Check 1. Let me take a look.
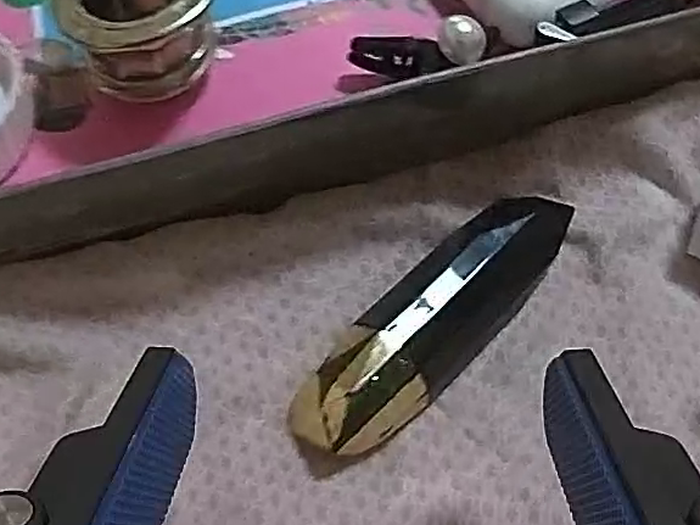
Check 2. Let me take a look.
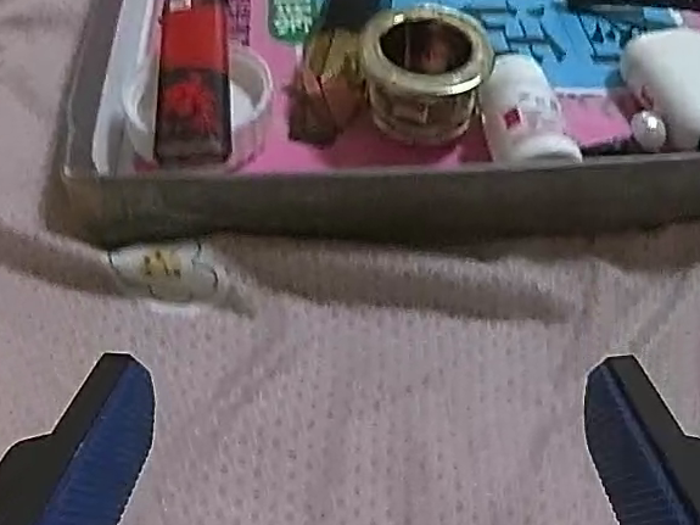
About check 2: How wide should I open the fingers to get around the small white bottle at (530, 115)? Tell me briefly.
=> Roughly 0.025 metres.
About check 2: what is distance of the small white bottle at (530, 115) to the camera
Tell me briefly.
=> Maybe 0.225 metres.
